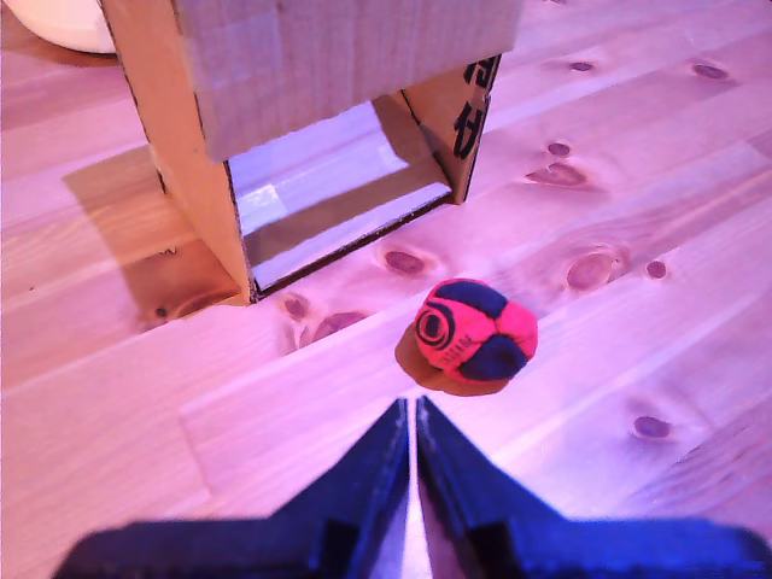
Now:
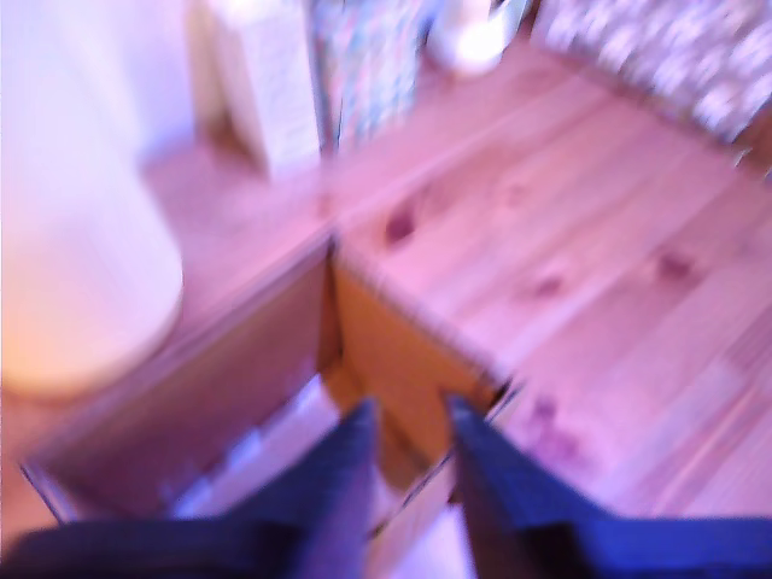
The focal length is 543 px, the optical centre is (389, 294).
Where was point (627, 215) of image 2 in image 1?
[668, 28]
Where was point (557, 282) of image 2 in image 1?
[589, 64]
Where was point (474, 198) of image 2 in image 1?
out of view
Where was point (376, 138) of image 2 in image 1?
out of view
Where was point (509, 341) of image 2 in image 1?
[532, 98]
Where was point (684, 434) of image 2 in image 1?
[695, 187]
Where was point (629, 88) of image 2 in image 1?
out of view
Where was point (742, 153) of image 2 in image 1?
out of view
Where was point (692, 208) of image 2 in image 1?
[733, 34]
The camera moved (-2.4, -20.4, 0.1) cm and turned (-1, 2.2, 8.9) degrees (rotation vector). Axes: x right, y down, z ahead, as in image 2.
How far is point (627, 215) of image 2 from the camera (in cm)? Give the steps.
Match in image 1: (668, 28)
Lens distortion: small
Corrected for the turn = (668, 28) rotated by (1, -2.2, -8.9) degrees = (600, -17)
Parallax in y = -17 - 215 = -232 px
Pixels from centre = -17 - 294 = -311 px
Depth = (focal length · move down - pixels from centre · move ahead) / parallax = (543 · (-20.4) - (-311) · 0.1) / (-232) = (-11077.2 - (-31.1)) / (-232) = -11046.1 / (-232) = 47.6 cm
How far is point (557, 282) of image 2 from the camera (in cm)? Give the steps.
Match in image 1: (589, 64)
Lens distortion: small
Corrected for the turn = (589, 64) rotated by (1, -2.2, -8.9) degrees = (529, 29)
Parallax in y = 29 - 282 = -253 px
Pixels from centre = 29 - 294 = -265 px
Depth = (focal length · move down - pixels from centre · move ahead) / parallax = (543 · (-20.4) - (-265) · 0.1) / (-253) = (-11077.2 - (-26.5)) / (-253) = -11050.7 / (-253) = 43.7 cm
